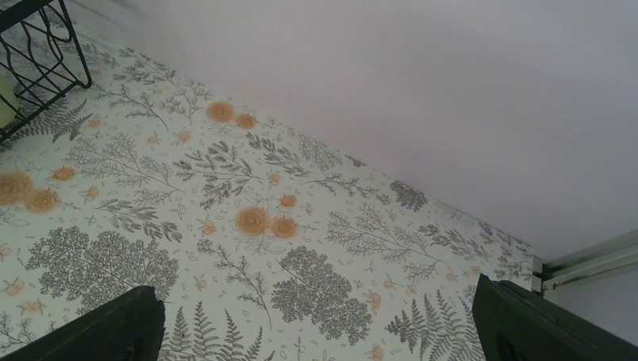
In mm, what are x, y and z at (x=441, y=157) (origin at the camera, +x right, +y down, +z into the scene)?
(157, -29, 437)

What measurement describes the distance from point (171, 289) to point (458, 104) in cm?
37.1

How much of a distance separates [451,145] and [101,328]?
409mm

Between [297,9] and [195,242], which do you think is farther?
[195,242]

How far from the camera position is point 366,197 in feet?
1.572

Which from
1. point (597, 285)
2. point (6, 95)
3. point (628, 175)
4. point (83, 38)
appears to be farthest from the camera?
point (83, 38)

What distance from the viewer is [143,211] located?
407 millimetres

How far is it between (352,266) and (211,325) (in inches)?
6.86

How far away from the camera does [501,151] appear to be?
0.391 meters

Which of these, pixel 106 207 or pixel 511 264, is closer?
pixel 106 207

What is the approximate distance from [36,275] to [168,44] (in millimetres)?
334

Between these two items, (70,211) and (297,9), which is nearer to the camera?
(297,9)

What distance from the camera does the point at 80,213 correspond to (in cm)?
39.0

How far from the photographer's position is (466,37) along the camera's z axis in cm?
31.1

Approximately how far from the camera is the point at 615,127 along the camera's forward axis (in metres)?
0.316

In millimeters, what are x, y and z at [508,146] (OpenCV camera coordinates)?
(213, -38, 382)

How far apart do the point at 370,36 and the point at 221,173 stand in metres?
0.251

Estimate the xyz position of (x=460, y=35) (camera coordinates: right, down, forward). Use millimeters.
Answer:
(130, -133, 312)

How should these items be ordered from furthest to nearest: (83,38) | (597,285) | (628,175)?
(83,38) > (597,285) > (628,175)

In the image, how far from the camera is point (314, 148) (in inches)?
19.84

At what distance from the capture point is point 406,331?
1.304 ft

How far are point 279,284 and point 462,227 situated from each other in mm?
272

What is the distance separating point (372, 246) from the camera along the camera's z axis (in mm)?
444
